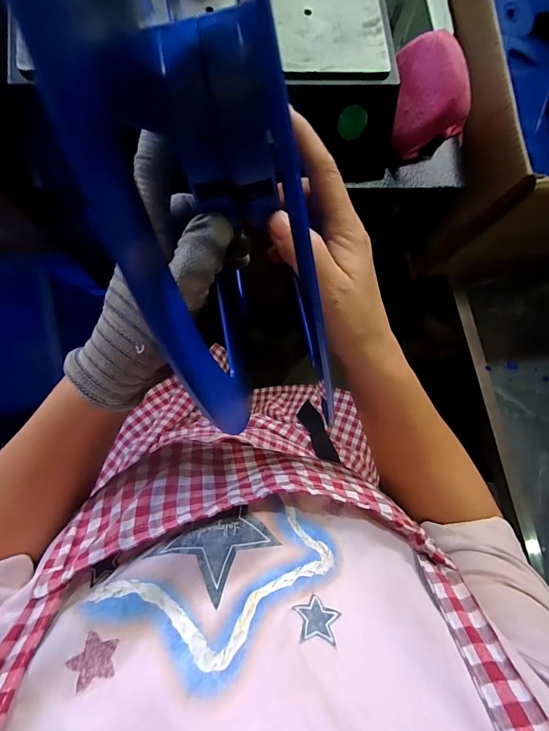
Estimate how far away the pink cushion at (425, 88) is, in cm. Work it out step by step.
Edge pixels: (428, 31), (420, 156)
True span ~ 14.7 cm
Apparent span = sqrt((428 - 420)**2 + (156 - 31)**2) = 125 px
Focal length ~ 370 px
Depth = focal length * true span / apparent span = 370 * 14.7 / 125 = 43.5 cm
